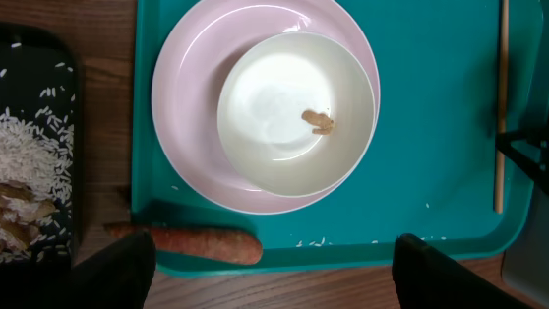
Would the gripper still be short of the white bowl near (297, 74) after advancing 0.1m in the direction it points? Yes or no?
yes

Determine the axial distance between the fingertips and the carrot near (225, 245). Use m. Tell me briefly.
0.120m in the pointing direction.

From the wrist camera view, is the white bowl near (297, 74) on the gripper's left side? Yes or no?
no

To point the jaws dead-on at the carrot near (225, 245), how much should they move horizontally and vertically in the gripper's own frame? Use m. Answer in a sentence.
The gripper should go 0.039m left and 0.123m down.

